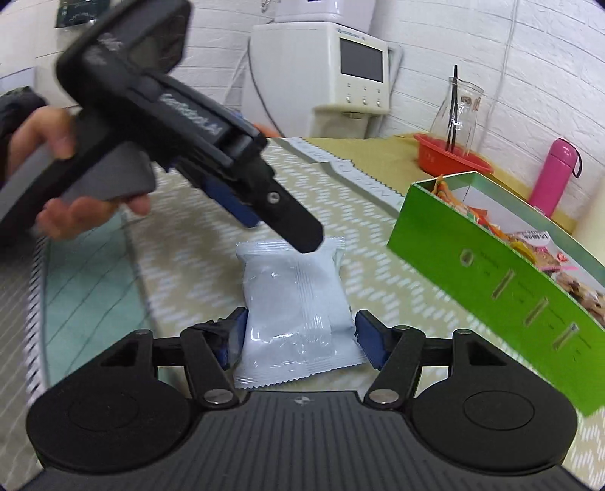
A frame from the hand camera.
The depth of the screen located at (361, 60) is 0.585 m.
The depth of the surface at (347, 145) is 0.546 m.
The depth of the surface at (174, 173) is 0.319 m.
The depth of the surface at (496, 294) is 0.183 m.
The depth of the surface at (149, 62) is 0.127 m.
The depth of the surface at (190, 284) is 0.185 m.
